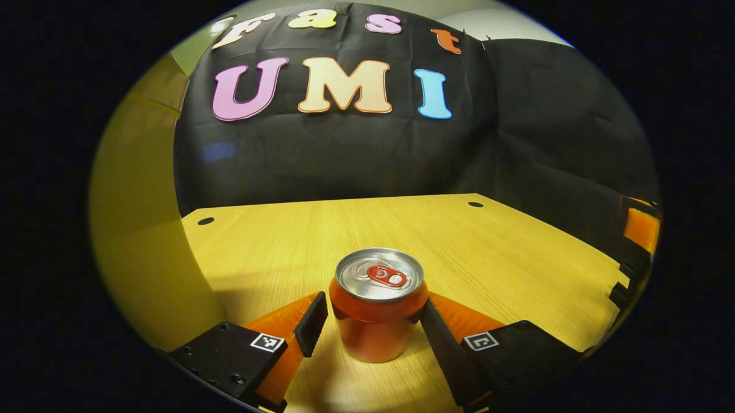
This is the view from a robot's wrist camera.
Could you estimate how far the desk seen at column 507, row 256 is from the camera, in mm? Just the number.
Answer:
260
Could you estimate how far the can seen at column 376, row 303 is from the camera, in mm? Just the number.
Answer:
82
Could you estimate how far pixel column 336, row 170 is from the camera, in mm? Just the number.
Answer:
626
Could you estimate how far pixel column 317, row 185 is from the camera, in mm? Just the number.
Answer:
625
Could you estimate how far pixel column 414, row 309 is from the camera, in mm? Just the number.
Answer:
90
